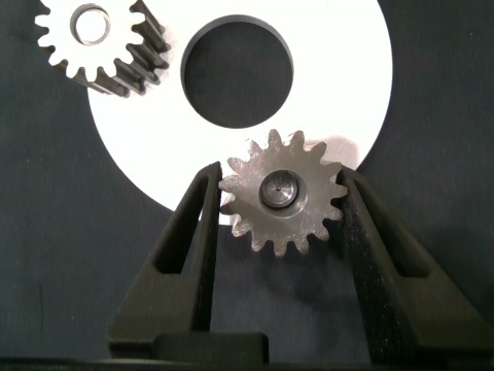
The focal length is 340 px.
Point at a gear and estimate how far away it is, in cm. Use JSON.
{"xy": [282, 187], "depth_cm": 11.7}
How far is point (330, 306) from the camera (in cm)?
16.1
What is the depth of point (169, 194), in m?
0.15
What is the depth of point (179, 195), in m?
0.15
